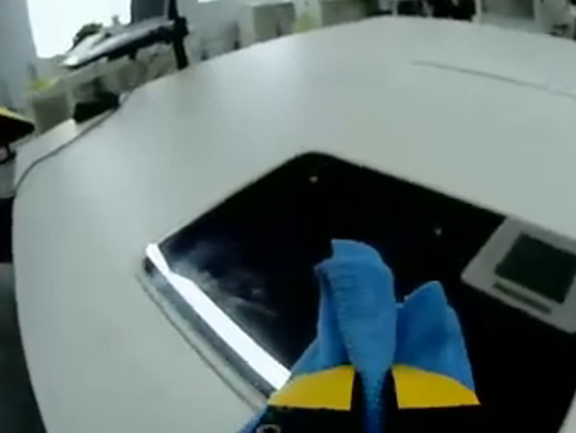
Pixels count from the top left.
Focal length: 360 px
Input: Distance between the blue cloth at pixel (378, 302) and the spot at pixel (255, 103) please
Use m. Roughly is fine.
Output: 0.36
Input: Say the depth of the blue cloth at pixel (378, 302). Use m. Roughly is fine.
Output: 0.12
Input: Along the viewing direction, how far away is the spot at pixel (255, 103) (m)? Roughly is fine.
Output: 0.43
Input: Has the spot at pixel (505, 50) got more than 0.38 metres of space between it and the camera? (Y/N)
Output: Y
